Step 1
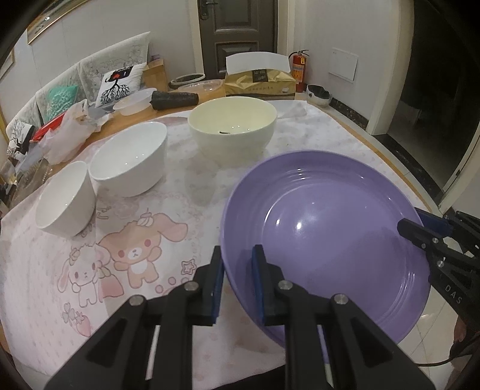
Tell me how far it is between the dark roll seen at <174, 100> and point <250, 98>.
Looks like 23 cm.
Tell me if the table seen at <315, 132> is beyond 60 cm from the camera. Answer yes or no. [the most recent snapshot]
No
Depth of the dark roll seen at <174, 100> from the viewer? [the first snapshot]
Roughly 37 cm from the viewpoint.
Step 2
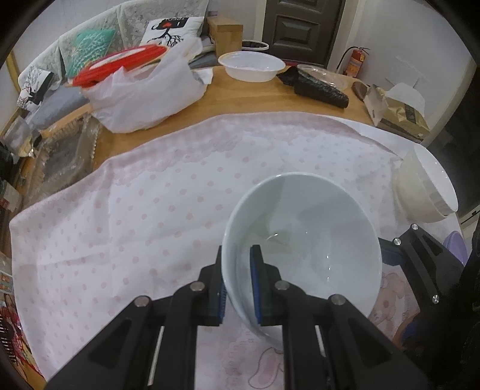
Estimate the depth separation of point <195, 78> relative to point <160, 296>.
by 7 cm
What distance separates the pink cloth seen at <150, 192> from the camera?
19 cm, roughly.
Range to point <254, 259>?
The camera is 10 cm from point <254, 259>.
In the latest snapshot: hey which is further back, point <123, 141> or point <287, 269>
I think point <123, 141>.
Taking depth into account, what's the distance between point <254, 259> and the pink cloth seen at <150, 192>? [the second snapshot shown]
Close to 15 cm.
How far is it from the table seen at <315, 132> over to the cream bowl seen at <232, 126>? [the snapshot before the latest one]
Somewhere around 15 cm.
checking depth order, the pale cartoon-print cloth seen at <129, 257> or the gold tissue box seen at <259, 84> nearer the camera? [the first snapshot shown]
That's the pale cartoon-print cloth.
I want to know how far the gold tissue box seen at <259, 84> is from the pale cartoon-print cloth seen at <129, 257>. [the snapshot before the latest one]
Best guess: 38 cm.
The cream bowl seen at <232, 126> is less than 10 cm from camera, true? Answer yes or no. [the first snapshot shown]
No
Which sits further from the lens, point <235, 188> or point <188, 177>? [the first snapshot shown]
Point <188, 177> sits farther back.
